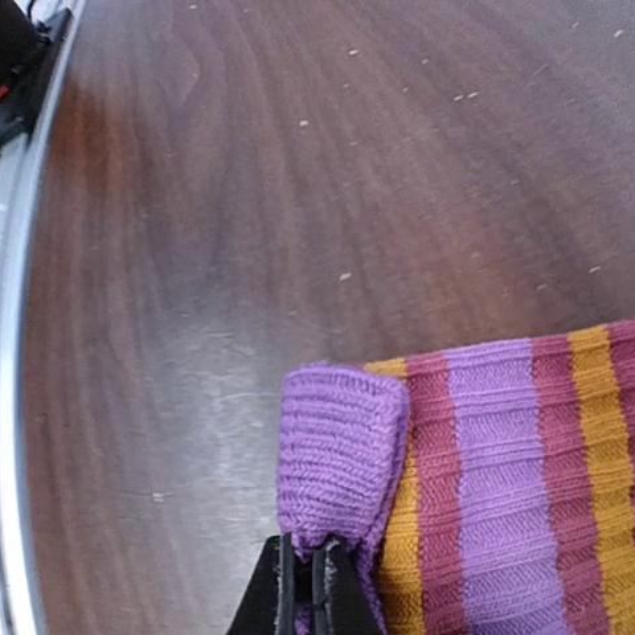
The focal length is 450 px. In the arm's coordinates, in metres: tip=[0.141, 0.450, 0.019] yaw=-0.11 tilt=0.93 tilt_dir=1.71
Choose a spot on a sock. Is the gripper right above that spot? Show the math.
Sock: at (553, 503)
Going straight down, the gripper lands at: (304, 555)
Gap right in the picture ~ 0.056 m
Gap up in the picture ~ 0.006 m
Picture right, in the arm's axes = (cos(yaw), sin(yaw)) = (cos(-0.11), sin(-0.11)) = (0.994, -0.110)
Picture up, in the arm's axes = (-sin(yaw), cos(yaw)) = (0.110, 0.994)
Move = gap right * picture right + gap up * picture up = 0.056 * (0.994, -0.110) + 0.006 * (0.110, 0.994) = (0.056, 0.000) m
Target = tip + move = (0.141, 0.450) + (0.056, 0.000) = (0.197, 0.450) m
Distance to move = sqrt(0.056**2 + 0.000**2) = 0.056 m
Lined up (within 0.02 m)? 0.056 >= 0.02, so no
